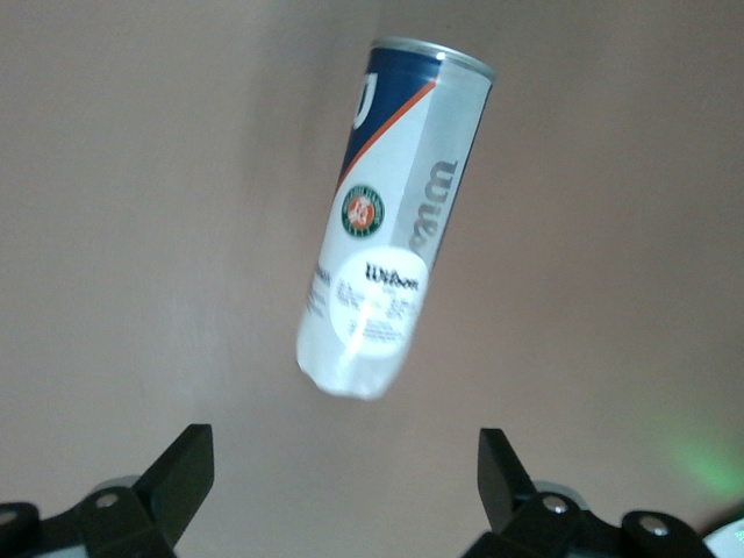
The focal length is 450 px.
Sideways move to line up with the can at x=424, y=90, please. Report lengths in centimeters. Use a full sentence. The left/right displacement of the can relative to the tool tip is 4cm to the right.
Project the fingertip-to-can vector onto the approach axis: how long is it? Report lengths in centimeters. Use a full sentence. Counting only the direction the gripper points, the can is ahead of the jaw tips by 9cm.
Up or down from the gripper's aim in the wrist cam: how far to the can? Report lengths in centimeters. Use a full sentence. In the wrist view, the vertical jog that puts the tool tip in line with the can is 16cm up.
